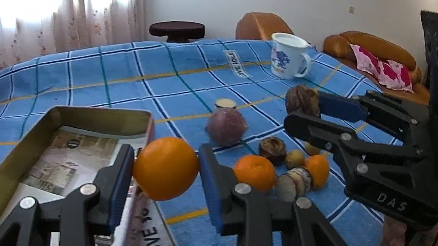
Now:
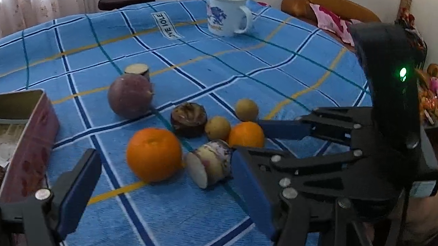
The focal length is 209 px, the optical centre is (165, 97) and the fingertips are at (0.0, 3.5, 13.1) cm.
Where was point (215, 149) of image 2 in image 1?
[301, 173]
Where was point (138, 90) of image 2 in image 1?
[237, 123]
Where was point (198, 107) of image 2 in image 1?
[281, 141]
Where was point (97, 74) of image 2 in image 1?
[182, 102]
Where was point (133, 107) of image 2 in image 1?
[231, 137]
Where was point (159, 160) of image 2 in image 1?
[264, 180]
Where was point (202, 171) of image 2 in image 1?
[292, 189]
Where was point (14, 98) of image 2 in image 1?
[107, 114]
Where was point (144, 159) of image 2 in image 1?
[253, 178]
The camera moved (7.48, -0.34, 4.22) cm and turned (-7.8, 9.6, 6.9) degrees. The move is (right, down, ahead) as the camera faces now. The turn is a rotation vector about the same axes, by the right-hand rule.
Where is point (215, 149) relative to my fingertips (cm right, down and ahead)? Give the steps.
Match in image 1: (301, 173)
Lens distortion: too large to triangulate
Depth ≈ 15.5 cm
Right of the camera ≈ 3.9 cm
Down from the camera ≈ 4.0 cm
From the fingertips = (right, down, depth) - fingertips = (3.9, 4.0, 15.5) - (0.0, 3.5, 13.1) = (3.9, 0.5, 2.4) cm
Between the fingers? no
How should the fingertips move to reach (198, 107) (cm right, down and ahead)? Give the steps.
Match in image 1: (281, 141)
Lens distortion: too large to triangulate
Depth ≈ 21.3 cm
Right of the camera = (x - centre x) × depth / focal length = (198 - 165) × 21.3 / 209 = 3.4 cm
Down from the camera = (y - centre y) × depth / focal length = (107 - 97) × 21.3 / 209 = 1.0 cm
From the fingertips = (right, down, depth) - fingertips = (3.4, 1.0, 21.3) - (0.0, 3.5, 13.1) = (3.4, -2.5, 8.2) cm
Between the fingers? no
